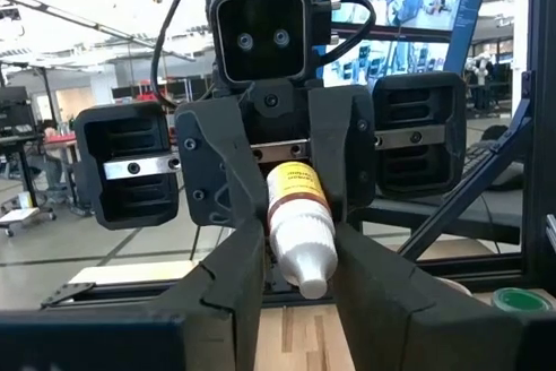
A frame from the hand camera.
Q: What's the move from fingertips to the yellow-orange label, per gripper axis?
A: 0.1 centimetres to the left, 1.6 centimetres up and 0.4 centimetres forward
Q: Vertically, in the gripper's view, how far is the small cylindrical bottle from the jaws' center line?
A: 1.4 centimetres up
